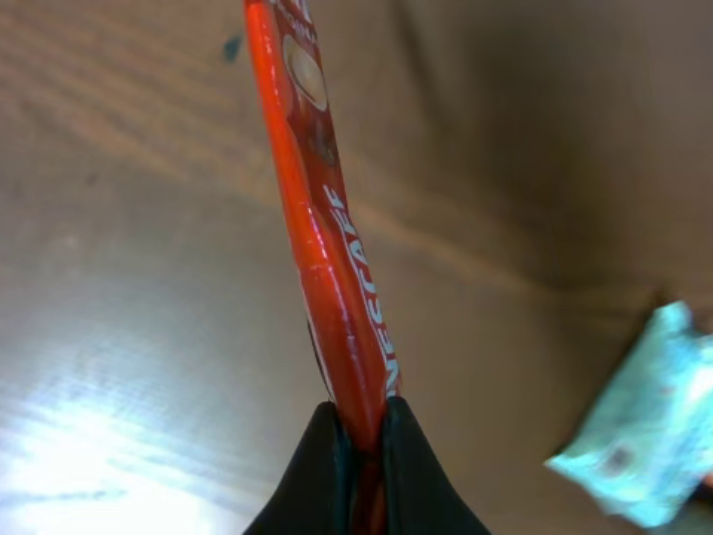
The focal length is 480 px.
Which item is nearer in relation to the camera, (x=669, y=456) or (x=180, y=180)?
(x=180, y=180)

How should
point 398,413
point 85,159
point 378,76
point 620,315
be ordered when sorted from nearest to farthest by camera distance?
1. point 398,413
2. point 85,159
3. point 378,76
4. point 620,315

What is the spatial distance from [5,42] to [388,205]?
0.755ft

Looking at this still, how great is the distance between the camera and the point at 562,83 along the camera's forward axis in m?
0.319

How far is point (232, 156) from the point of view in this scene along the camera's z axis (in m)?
0.280

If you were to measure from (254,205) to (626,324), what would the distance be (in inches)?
10.25

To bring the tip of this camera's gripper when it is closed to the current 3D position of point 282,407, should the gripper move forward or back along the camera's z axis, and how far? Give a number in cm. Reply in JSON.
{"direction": "forward", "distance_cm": 19.2}

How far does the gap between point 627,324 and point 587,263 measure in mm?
52

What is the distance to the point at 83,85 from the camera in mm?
265

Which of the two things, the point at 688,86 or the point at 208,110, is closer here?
the point at 208,110

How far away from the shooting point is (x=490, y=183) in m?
0.310

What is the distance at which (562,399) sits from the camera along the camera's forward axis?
1.054 feet

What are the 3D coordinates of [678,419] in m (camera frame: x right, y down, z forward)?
(0.202, 0.096, 0.301)

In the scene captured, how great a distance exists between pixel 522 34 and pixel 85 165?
0.920 ft

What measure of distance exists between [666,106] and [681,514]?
0.274 metres

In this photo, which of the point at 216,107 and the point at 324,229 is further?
the point at 216,107

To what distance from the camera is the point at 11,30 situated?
25.7cm

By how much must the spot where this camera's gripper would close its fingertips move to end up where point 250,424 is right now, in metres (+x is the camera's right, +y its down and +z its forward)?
(-0.062, 0.058, 0.189)

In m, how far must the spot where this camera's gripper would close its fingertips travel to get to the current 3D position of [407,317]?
0.209

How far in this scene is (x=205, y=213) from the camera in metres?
0.278

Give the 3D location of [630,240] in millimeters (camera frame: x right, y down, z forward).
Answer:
(188, -19, 330)

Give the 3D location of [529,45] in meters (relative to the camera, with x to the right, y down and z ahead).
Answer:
(0.114, -0.146, 0.314)

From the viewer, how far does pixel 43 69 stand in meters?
0.261

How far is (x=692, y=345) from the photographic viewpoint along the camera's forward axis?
1.022 ft

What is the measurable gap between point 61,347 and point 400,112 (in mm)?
239

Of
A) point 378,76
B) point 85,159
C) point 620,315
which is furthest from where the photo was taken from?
point 620,315

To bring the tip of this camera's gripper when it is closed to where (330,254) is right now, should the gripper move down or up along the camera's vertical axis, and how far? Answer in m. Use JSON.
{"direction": "up", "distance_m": 0.037}
